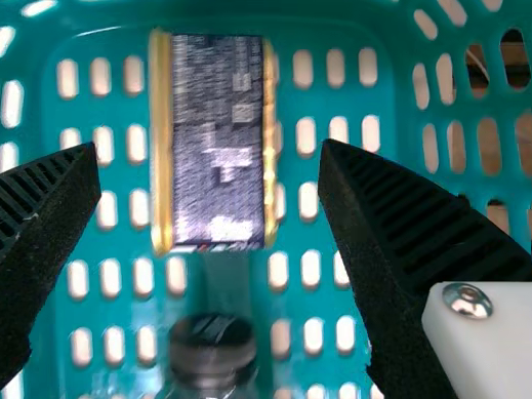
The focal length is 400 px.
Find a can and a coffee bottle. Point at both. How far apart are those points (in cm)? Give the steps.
Can: at (217, 143), depth ≈ 17.4 cm
Coffee bottle: at (212, 348), depth ≈ 20.1 cm
Offset in the image plane ≈ 10.3 cm
Depth offset = 20.1 - 17.4 = 2.7 cm
Total distance = √(offset in the image plane² + depth offset²) = √(10.3² + 2.7²) = 10.6 cm
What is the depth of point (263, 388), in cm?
22.9
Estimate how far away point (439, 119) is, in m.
0.197
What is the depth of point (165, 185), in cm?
17.3
